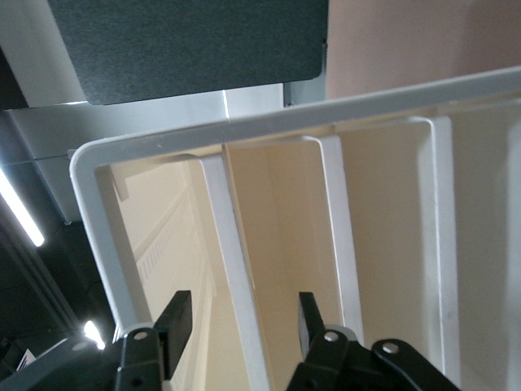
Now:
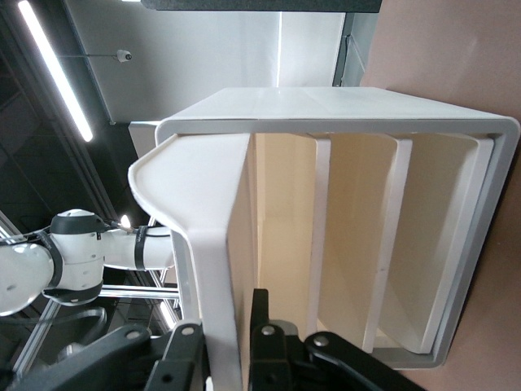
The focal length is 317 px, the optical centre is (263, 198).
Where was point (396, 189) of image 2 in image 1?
[442, 190]
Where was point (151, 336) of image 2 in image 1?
on the gripper
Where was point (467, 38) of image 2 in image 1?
[449, 20]
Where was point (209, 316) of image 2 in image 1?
moved
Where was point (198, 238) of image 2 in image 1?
moved
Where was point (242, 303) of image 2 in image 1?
moved
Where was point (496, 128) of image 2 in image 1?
out of view
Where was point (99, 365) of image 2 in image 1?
on the gripper
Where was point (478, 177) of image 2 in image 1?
out of view
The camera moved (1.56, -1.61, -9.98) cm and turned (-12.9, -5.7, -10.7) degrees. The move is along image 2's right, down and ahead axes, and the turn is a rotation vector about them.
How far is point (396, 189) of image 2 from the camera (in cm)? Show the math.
Same point in image 1: (442, 190)
Lens distortion: small
With the camera's turn undone = (442, 190) rotated by (12.9, 5.7, 10.7) degrees = (496, 154)
Parallax in x = 496 − 396 = 100 px
Pixels from centre = 496 − 263 = 233 px
Depth = (focal length × move right − pixels from centre × move ahead) / parallax = (317 × 1.56 − 233 × (-9.98)) / 100 = (494.52 − (-2325.34)) / 100 = 2819.86 / 100 = 28.2 cm
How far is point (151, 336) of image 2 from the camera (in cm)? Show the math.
Same point in image 1: it moves with the camera, so can't triangulate
Depth by eye ≈ 11.6 cm
